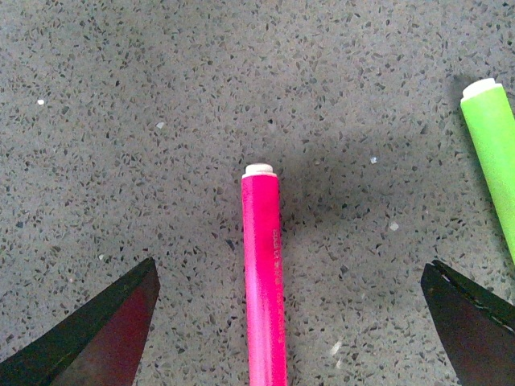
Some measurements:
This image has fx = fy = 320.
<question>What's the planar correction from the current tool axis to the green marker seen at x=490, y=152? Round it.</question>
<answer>3in right; 1in up</answer>
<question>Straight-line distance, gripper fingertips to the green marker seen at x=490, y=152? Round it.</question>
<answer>4in</answer>
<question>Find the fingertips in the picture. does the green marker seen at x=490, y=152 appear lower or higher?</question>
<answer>higher</answer>
